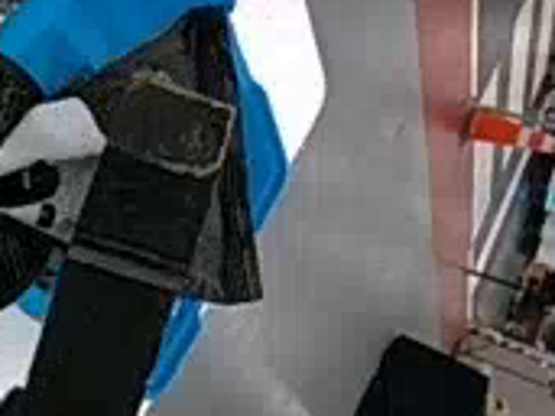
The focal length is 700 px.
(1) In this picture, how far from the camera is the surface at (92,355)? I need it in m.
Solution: 0.18 m
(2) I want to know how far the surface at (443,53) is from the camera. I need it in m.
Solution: 4.05 m
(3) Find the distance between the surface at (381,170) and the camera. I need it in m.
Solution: 3.76 m
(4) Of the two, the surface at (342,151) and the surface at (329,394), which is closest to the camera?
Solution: the surface at (342,151)
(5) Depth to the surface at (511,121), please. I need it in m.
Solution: 4.89 m
